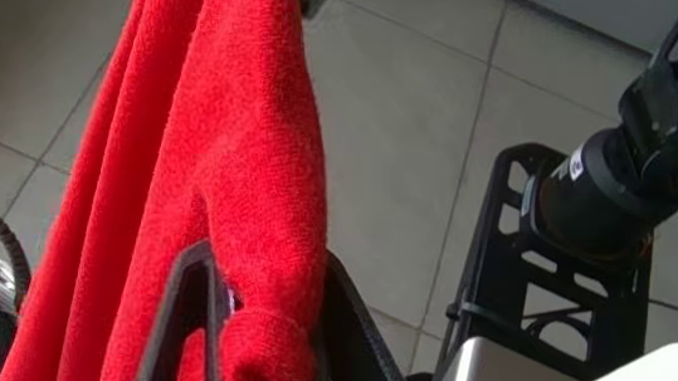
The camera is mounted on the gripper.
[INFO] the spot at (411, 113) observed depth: 145.0 cm
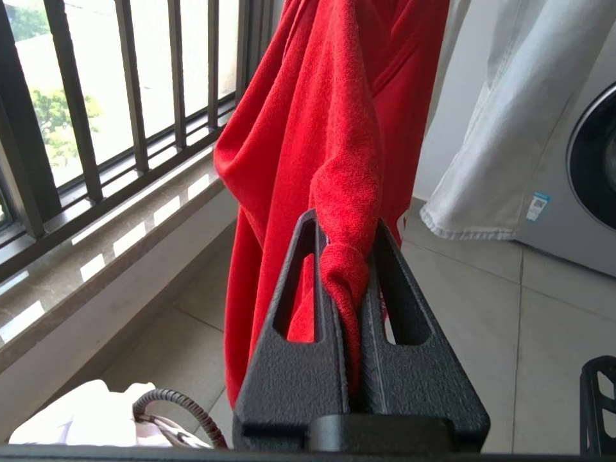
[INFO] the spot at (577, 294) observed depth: 126.8 cm
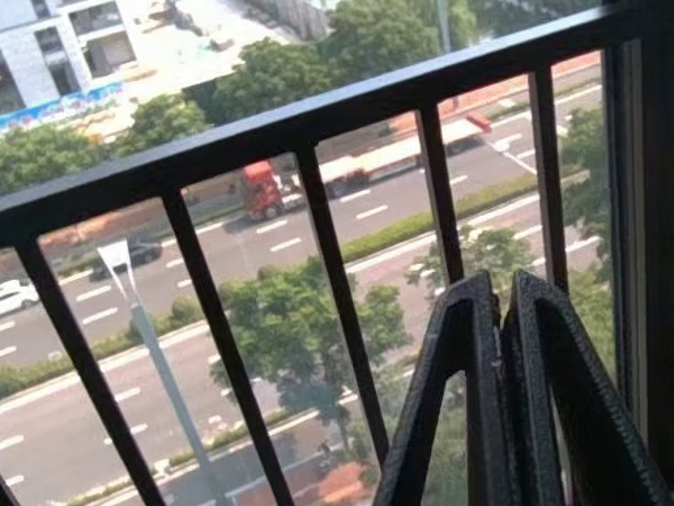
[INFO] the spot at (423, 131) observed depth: 94.6 cm
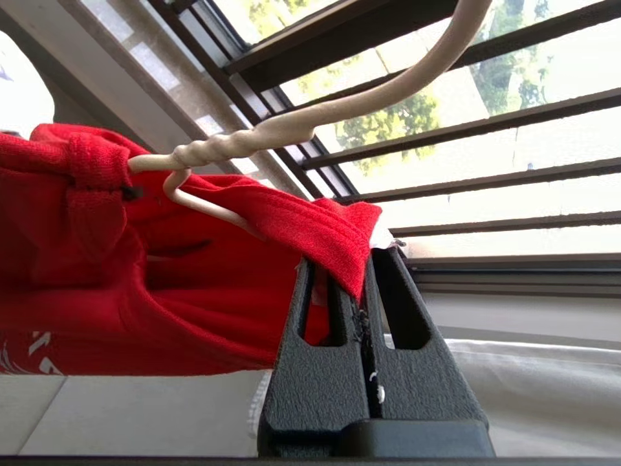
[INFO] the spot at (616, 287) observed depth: 97.2 cm
